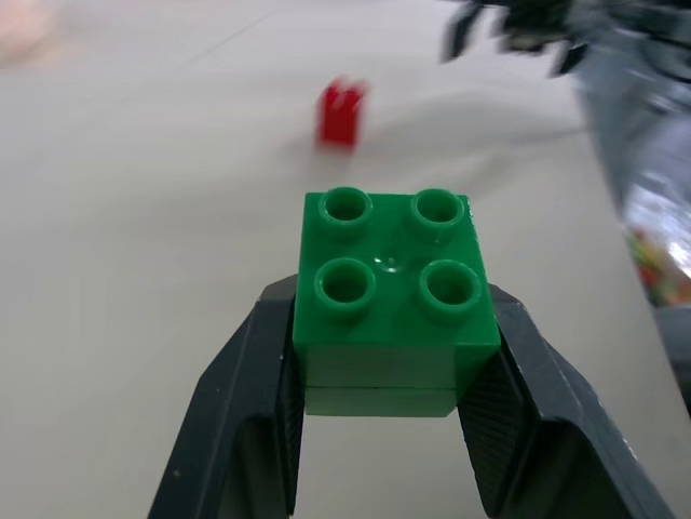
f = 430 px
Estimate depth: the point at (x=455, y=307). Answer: Roughly 6.5 centimeters
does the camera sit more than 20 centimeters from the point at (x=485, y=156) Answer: Yep
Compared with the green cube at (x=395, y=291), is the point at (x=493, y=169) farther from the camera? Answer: Yep
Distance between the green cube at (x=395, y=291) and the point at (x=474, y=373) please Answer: Roughly 2.0 centimeters
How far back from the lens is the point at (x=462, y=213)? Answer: Roughly 7.7 centimeters
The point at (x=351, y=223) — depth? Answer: Roughly 7.4 centimeters
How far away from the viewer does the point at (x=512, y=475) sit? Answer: Roughly 6.4 centimeters
